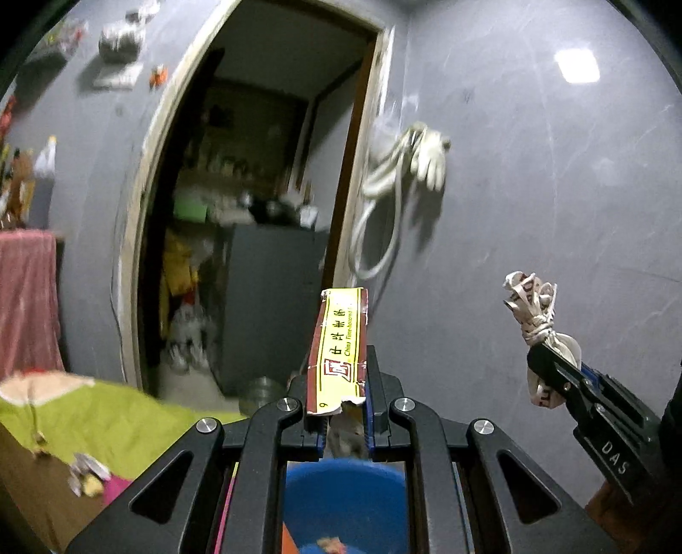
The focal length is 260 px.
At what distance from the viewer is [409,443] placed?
66 millimetres

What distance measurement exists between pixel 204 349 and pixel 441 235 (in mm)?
1430

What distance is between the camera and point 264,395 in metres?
1.048

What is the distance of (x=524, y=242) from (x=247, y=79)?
2.204 metres

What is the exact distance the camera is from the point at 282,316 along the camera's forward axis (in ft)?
3.939

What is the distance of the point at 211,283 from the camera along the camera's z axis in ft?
4.543

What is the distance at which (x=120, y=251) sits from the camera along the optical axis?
1.693 feet

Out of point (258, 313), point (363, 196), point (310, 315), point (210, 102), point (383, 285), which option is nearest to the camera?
point (363, 196)

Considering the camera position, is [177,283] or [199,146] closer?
[177,283]

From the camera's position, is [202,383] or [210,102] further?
[210,102]

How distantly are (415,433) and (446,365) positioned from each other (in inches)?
26.76

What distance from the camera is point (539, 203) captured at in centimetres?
45.9

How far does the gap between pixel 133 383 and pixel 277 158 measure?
186.8 centimetres

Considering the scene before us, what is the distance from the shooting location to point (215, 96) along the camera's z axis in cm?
149.9

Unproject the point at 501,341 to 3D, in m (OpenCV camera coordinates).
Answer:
(0.380, 0.131, 0.533)

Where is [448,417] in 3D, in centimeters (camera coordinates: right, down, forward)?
(29.7, 36.7, 62.7)

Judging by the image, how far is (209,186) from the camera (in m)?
1.664

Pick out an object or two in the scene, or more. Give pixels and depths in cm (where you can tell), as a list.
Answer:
- green cloth [85,418]
- blue bin [345,502]: 38.9 cm
